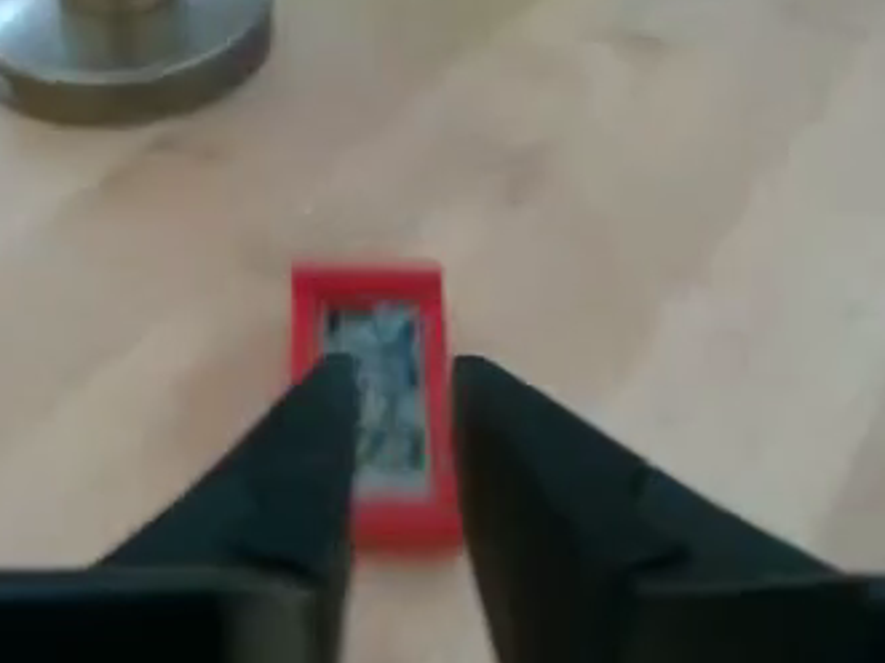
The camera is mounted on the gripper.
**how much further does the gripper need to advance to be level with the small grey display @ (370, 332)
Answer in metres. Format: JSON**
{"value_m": 0.073}

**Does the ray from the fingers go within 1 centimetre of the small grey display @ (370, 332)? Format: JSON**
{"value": false}

